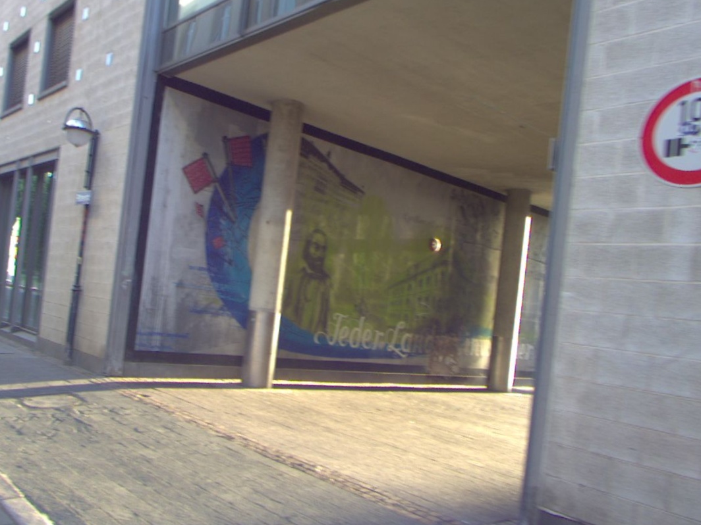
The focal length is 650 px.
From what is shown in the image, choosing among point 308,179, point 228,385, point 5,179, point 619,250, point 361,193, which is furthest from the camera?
point 5,179

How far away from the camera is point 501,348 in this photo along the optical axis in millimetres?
14389

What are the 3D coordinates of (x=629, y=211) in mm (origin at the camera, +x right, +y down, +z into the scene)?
(1615, -278, 4125)

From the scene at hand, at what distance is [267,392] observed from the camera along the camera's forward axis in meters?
9.37

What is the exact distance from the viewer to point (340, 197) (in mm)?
11722

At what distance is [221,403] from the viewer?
7.94 meters

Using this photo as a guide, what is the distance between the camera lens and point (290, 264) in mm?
10859

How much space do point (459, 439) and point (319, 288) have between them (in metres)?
4.22

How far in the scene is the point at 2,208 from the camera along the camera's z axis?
13.4 m

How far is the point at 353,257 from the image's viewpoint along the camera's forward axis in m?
12.0

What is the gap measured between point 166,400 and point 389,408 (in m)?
3.55

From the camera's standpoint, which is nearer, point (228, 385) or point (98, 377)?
point (98, 377)

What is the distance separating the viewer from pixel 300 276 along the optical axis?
1108 cm

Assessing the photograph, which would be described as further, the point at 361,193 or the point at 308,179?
the point at 361,193

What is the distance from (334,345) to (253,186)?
320 cm

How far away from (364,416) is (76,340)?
445 cm

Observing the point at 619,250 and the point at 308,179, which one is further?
the point at 308,179

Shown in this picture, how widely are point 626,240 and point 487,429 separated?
5.41 m

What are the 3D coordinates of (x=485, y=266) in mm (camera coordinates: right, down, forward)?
(2926, 118, 15014)

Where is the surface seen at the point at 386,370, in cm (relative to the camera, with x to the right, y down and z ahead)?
(68, 203, 1275)

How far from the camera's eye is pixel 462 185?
47.0 feet

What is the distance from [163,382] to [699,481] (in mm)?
6962

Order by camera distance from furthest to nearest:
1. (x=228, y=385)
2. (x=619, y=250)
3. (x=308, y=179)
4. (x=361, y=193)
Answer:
(x=361, y=193) → (x=308, y=179) → (x=228, y=385) → (x=619, y=250)
